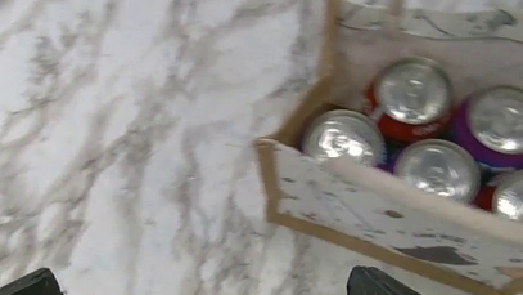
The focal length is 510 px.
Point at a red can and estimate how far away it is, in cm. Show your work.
Pixel: (410, 93)
Endpoints: (370, 108), (452, 91)
Apparent size = sqrt((452 - 370)^2 + (108 - 91)^2) = 84 px
Physical size ≈ 5.8 cm
Depth = focal length * physical size / apparent size = 510 * 5.8 / 84 = 35.2 cm
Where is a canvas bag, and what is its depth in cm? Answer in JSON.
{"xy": [345, 202], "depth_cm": 35.3}
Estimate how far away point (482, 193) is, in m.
0.343
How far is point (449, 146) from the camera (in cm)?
34.4
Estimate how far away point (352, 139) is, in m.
0.358
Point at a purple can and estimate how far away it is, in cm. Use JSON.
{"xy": [501, 124], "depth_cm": 34.5}
